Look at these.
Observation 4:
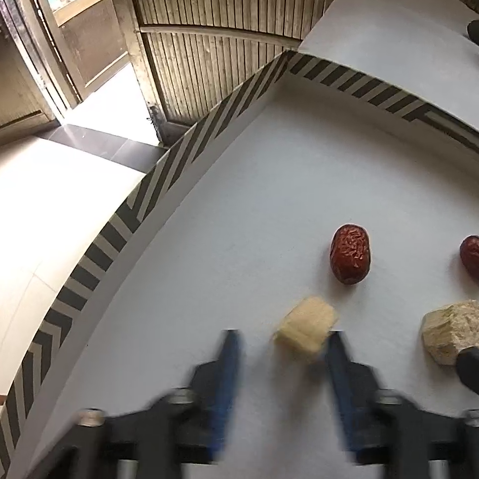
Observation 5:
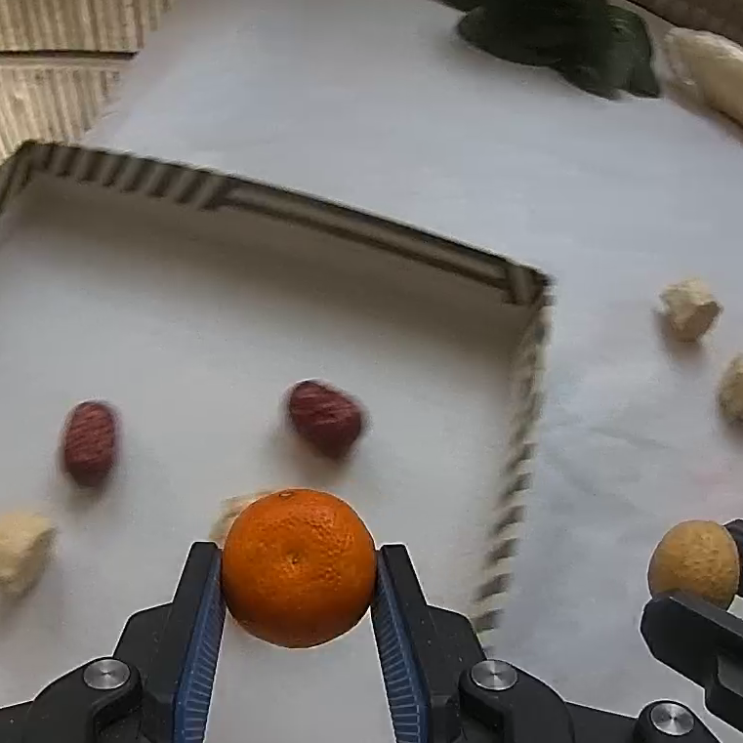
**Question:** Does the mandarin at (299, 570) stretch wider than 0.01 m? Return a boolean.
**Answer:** True

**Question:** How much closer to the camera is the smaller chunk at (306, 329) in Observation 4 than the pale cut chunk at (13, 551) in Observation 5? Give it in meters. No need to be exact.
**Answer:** 0.04 m

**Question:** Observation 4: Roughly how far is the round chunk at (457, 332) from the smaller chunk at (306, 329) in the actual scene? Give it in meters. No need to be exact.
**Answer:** 0.07 m

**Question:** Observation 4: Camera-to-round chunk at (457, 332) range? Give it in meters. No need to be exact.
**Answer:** 0.11 m

